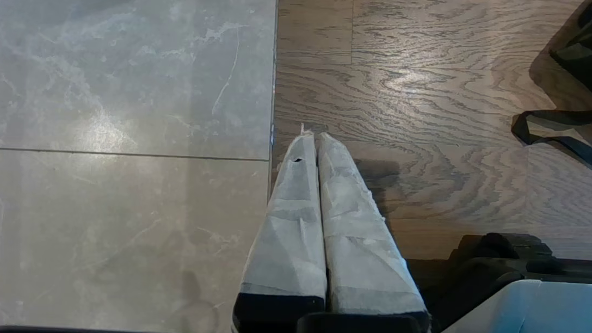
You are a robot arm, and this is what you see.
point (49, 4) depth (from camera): 23.3 in.
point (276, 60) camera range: 23.6 in.
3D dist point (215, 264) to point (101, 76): 15.1 in.
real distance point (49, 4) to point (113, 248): 17.6 in.
